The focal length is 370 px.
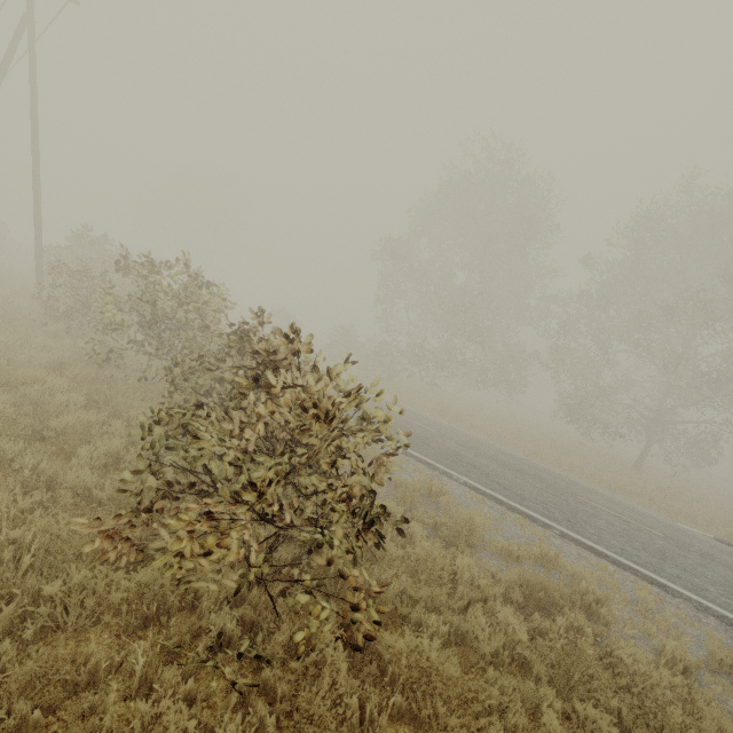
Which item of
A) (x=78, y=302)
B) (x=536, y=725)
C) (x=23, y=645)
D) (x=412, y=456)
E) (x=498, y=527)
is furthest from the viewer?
(x=78, y=302)

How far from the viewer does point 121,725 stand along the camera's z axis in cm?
243

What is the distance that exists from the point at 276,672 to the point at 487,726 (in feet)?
6.36

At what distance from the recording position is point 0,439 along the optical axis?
191 inches

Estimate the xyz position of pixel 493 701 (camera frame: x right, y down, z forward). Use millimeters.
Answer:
(1128, 2985, 3266)

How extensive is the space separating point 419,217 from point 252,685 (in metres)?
31.9

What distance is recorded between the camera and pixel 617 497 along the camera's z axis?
14.9 metres

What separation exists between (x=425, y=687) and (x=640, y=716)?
8.60 ft

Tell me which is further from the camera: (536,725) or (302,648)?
(536,725)

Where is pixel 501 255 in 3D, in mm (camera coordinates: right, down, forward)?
(9455, -7765, 25750)

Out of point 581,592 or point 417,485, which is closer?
point 581,592

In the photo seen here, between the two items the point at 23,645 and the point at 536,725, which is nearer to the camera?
the point at 23,645

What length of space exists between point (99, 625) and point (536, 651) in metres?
4.88

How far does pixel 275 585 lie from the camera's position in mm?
4289

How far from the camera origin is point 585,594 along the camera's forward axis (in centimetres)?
593

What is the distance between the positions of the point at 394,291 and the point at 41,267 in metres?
20.1

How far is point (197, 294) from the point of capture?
8.98 meters

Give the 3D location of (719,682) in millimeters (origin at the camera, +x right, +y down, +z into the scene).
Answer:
(4922, 4395, 5105)

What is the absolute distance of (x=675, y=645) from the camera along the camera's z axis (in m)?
4.98

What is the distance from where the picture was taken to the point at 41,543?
354 cm

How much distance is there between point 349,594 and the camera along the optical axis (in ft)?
11.0

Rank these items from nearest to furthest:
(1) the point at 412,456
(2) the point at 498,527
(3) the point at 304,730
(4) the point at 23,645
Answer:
(3) the point at 304,730 → (4) the point at 23,645 → (2) the point at 498,527 → (1) the point at 412,456
